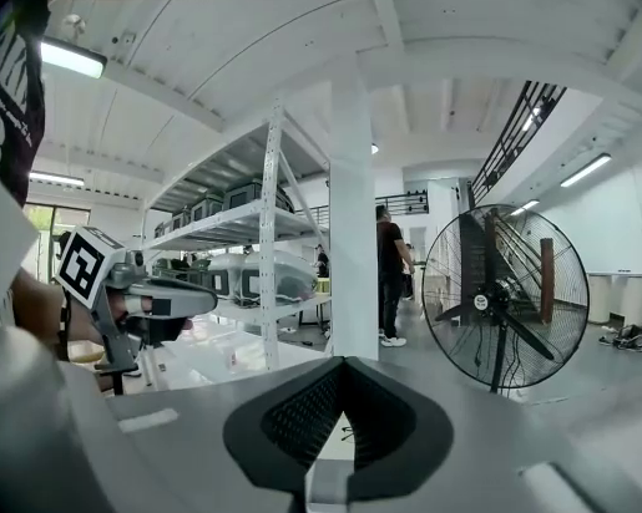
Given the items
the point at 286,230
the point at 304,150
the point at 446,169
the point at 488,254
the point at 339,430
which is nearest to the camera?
the point at 339,430

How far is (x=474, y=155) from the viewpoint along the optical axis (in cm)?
397.9

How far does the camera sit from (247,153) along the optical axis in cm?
99.3

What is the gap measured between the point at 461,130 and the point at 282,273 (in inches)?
260.63

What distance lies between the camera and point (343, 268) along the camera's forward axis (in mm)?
1001

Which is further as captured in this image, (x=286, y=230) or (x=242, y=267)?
(x=286, y=230)

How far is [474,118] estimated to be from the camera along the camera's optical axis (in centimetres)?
352.0

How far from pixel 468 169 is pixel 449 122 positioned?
1530 millimetres

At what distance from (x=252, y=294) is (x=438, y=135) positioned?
6.508 m

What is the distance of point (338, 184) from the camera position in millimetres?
1030

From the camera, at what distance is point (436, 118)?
403.3 centimetres

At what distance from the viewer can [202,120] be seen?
1.553 metres

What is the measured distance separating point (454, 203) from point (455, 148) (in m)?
3.845

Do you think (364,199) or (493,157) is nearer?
(364,199)

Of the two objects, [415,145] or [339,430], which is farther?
[415,145]

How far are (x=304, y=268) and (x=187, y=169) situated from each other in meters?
1.008

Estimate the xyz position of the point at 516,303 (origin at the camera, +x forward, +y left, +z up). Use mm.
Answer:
(480, -744, -172)

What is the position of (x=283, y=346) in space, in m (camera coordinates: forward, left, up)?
(1.298, 0.287, -0.656)

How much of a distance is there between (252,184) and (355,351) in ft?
3.363

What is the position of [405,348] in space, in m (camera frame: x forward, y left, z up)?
(1.867, -0.951, -1.055)

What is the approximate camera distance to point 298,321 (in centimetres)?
304.5

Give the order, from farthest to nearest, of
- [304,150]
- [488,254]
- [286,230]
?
1. [286,230]
2. [304,150]
3. [488,254]

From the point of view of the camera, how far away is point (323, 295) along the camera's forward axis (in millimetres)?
1079
